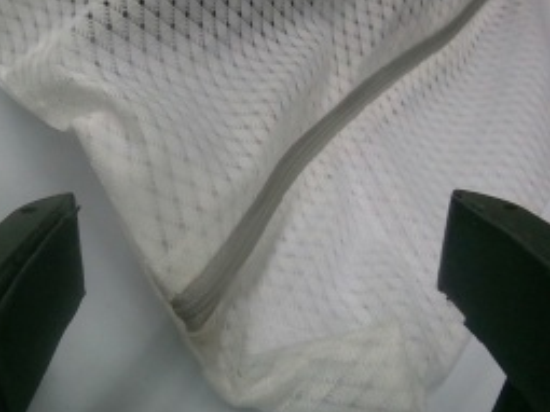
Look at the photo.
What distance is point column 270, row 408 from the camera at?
14.1 centimetres
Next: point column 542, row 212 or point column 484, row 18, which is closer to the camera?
point column 542, row 212
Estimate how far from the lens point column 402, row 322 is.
16.6 centimetres
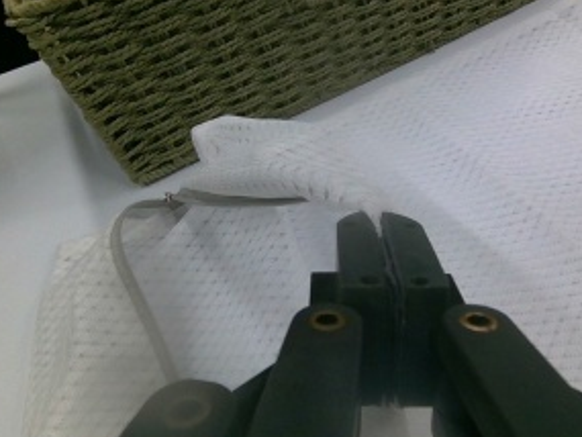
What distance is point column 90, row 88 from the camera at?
26.1 centimetres
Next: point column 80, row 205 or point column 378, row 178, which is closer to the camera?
point column 378, row 178
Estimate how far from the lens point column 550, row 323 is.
18.6 centimetres
